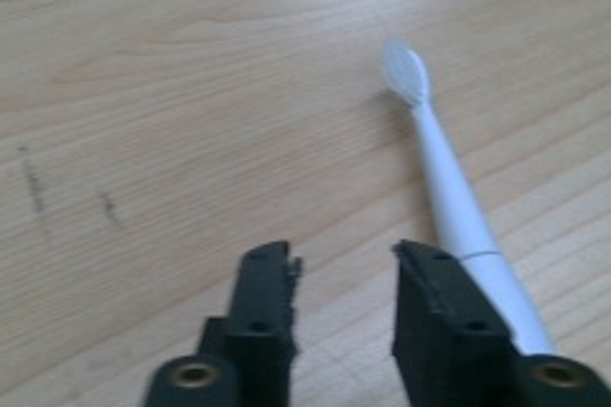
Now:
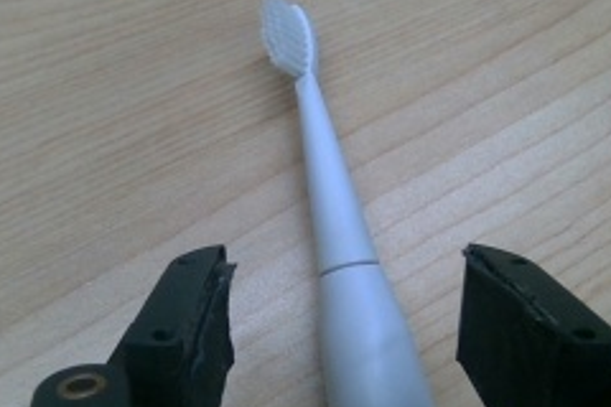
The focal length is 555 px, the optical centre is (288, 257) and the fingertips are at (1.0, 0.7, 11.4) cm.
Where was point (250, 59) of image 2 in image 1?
[365, 98]
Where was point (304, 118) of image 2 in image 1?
[423, 137]
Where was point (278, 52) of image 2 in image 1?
[400, 83]
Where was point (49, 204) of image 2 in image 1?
[189, 213]
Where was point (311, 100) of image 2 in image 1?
[429, 123]
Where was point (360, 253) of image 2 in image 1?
[486, 244]
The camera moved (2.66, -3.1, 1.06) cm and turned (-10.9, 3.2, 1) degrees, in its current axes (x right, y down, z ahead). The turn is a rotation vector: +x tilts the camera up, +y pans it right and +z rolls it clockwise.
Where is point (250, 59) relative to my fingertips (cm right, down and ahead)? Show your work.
In image 1: (365, 98)
Lens distortion: small
Corrected for the turn = (365, 98) rotated by (10.9, -3.2, -1) degrees = (334, -24)
Parallax in x = 334 − 250 = 84 px
Pixels from centre = 334 − 288 = 46 px
Depth = (focal length × move right − pixels from centre × move ahead) / parallax = (555 × 2.66 − 46 × 1.06) / 84 = (1476.3 − 48.76) / 84 = 1427.54 / 84 = 17.0 cm
Right of the camera = (x − centre x) × depth / focal length = (250 − 288) × 17.0 / 555 = -1.2 cm
Down from the camera = (y − centre y) × depth / focal length = (59 − 257) × 17.0 / 555 = -6.1 cm
Offset = (right, down, depth) − fingertips = (-1.2, -6.1, 17.0) − (1.0, 0.7, 11.4) = (-2.2, -6.8, 5.6) cm
If I closed now, would that point be between the fingertips? no
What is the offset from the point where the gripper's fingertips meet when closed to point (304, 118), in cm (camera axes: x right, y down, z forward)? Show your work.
In image 1: (423, 137)
Lens distortion: small
Corrected for the turn = (423, 137) rotated by (10.9, -3.2, -1) degrees = (395, 20)
Parallax in y = 20 − 118 = -98 px
Pixels from centre = 20 − 257 = -237 px
Depth = (focal length × move down − pixels from centre × move ahead) / parallax = (555 × (-3.1) − (-237) × 1.06) / (-98) = (-1720.5 − (-251.22)) / (-98) = -1469.28 / (-98) = 15.0 cm
Right of the camera = (x − centre x) × depth / focal length = (304 − 288) × 15.0 / 555 = 0.4 cm
Down from the camera = (y − centre y) × depth / focal length = (118 − 257) × 15.0 / 555 = -3.8 cm
Offset = (right, down, depth) − fingertips = (0.4, -3.8, 15.0) − (1.0, 0.7, 11.4) = (-0.6, -4.5, 3.6) cm
If I closed now, would that point be between the fingertips? no
